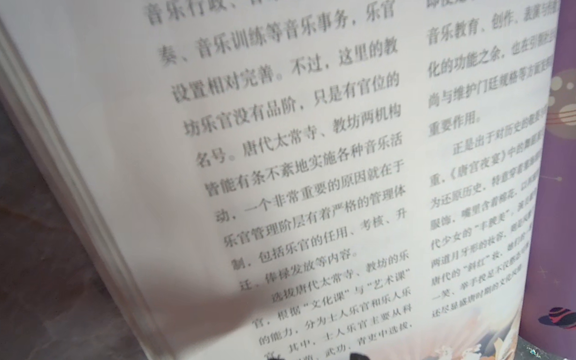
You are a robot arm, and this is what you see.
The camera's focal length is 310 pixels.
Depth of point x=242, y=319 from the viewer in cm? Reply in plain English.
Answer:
The image puts point x=242, y=319 at a depth of 10.9 centimeters.
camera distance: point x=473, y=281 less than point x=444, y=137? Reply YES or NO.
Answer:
NO
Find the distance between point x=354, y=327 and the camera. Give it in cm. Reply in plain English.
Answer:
Measured from the camera, point x=354, y=327 is 11.8 centimeters away.
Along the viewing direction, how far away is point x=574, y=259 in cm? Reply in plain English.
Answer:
The camera sees point x=574, y=259 at a depth of 12.9 centimeters.
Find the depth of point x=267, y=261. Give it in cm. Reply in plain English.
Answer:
In camera coordinates, point x=267, y=261 has a depth of 10.3 centimeters.
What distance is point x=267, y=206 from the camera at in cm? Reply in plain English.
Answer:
Seen from the camera, point x=267, y=206 lies at a depth of 9.5 centimeters.
